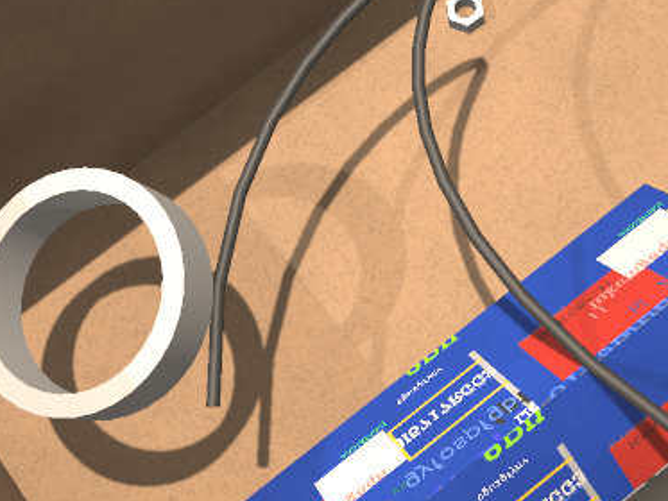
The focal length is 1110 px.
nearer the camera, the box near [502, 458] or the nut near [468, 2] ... the box
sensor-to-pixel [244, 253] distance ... 51 cm
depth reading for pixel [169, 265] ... 40 cm
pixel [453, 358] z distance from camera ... 43 cm
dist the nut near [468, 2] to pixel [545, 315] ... 20 cm
